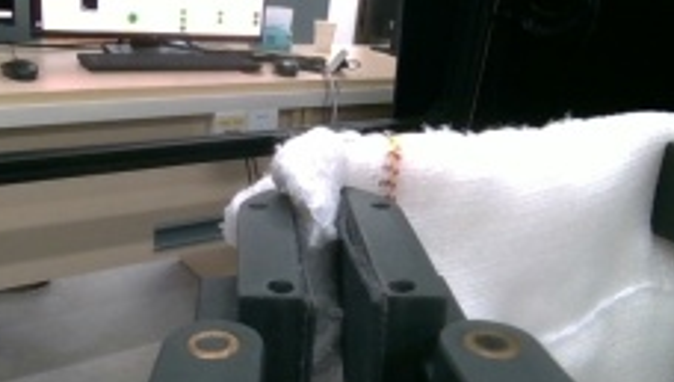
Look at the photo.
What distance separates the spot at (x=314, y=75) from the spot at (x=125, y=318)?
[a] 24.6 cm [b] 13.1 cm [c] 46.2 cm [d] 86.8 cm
d
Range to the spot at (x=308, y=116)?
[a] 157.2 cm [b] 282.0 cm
a
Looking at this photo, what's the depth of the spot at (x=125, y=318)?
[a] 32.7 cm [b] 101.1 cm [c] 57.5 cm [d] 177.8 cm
d
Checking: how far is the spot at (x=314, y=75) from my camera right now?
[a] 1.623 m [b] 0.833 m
a
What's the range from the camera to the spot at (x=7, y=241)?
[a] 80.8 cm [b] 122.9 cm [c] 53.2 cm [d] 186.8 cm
b
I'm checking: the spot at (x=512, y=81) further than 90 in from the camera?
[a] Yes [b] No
b
